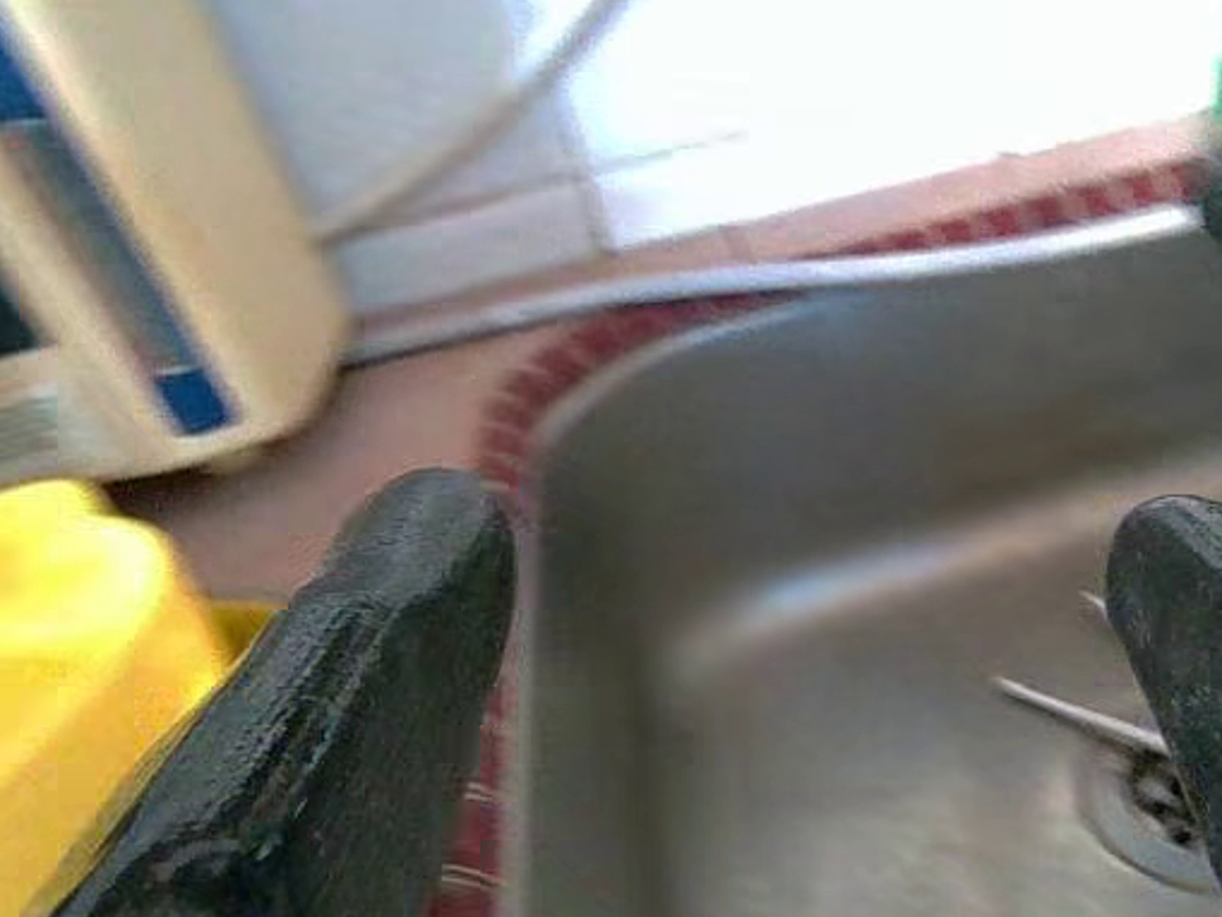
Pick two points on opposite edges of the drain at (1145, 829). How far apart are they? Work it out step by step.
Real size ≈ 5.3 cm
Endpoints: (1110, 745), (1167, 882)
Apparent size = √((1167 - 1110)² + (882 - 745)²) = 148 px
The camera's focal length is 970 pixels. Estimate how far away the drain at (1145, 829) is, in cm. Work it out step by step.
Depth = focal length × real size / apparent size = 970 × 5.3 / 148 = 34.7 cm
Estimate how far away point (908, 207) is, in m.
0.419
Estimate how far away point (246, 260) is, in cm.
29.1
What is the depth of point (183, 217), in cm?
26.3
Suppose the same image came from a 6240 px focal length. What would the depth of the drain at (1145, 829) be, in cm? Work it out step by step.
Depth = focal length × real size / apparent size = 6240 × 5.3 / 148 = 223.5 cm
